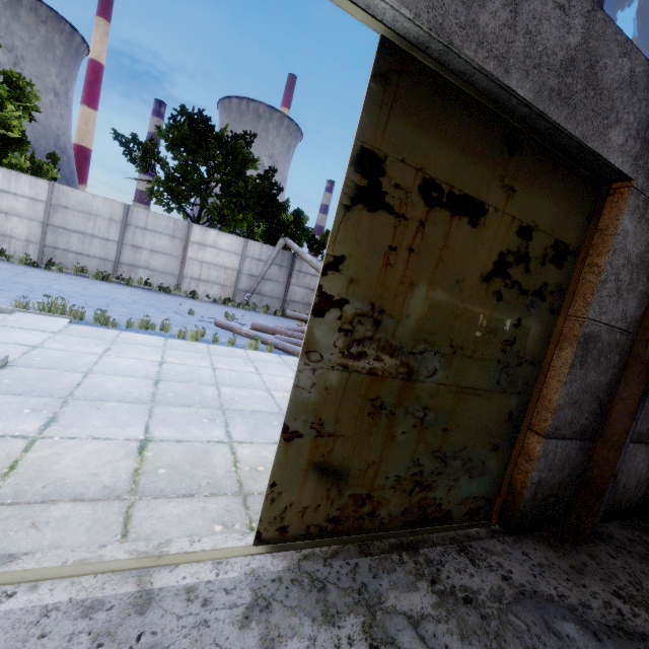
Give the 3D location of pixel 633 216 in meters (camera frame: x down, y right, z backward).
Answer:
(-1.09, 3.12, -3.28)

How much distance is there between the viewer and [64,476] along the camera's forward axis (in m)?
2.97

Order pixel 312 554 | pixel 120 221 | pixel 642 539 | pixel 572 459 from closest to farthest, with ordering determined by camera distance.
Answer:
pixel 312 554 → pixel 572 459 → pixel 642 539 → pixel 120 221

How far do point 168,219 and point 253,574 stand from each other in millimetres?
17497

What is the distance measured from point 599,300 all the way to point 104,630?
477 centimetres

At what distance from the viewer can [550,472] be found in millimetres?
3648

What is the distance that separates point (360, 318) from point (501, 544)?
118 inches

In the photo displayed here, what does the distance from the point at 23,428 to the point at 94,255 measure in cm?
1496

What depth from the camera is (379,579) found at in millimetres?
2609

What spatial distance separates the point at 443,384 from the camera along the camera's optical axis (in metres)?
3.04

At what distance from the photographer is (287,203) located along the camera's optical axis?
24.0 meters

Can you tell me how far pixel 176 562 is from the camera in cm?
230

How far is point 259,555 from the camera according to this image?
8.36 feet

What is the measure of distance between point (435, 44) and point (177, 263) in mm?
17085

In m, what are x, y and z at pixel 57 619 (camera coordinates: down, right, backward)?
(1.65, -1.49, -1.81)

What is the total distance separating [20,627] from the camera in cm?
174

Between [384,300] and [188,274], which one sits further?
[188,274]

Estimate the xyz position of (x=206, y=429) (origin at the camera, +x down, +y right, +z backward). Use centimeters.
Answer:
(142, -160, -440)

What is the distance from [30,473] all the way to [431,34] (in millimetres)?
4695

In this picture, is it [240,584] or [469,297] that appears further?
[469,297]

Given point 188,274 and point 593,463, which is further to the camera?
point 188,274

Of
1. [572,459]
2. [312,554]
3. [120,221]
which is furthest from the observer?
[120,221]

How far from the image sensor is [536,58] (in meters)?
2.42
